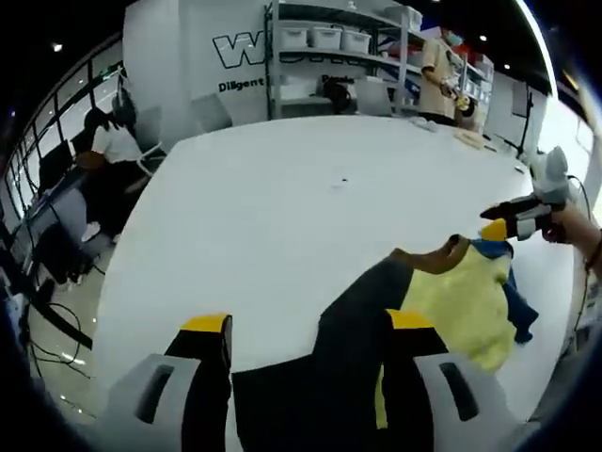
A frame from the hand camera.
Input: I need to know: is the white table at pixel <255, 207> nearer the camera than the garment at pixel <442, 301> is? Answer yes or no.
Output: no
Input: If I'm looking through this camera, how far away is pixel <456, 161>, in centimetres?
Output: 52.5
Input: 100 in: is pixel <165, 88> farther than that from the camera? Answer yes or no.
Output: no
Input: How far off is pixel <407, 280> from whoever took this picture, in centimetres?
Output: 20.6
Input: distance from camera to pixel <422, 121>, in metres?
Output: 0.834
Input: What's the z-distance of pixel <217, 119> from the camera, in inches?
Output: 58.7
